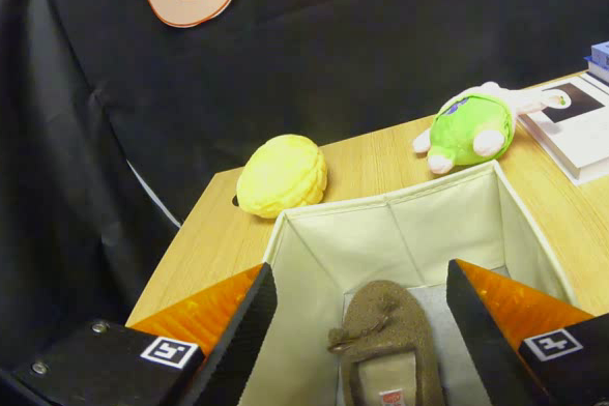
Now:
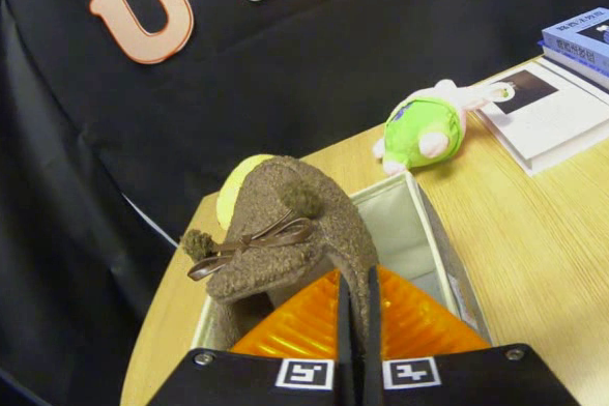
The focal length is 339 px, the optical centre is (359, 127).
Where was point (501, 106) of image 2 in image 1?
[552, 114]
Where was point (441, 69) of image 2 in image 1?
[482, 72]
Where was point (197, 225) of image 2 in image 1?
[208, 201]
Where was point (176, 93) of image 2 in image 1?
[202, 62]
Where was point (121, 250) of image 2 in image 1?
[116, 220]
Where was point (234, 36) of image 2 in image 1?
[275, 10]
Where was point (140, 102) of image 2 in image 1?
[162, 67]
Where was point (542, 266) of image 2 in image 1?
[589, 273]
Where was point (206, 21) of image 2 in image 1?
out of view
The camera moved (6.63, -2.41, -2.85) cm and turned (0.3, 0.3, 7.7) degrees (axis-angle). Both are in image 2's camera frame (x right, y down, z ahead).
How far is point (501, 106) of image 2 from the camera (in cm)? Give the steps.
In image 1: (552, 114)
Lens distortion: too large to triangulate
Depth ≈ 53.7 cm
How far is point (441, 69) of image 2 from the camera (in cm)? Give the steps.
In image 1: (482, 72)
Lens distortion: too large to triangulate
Depth ≈ 77.3 cm
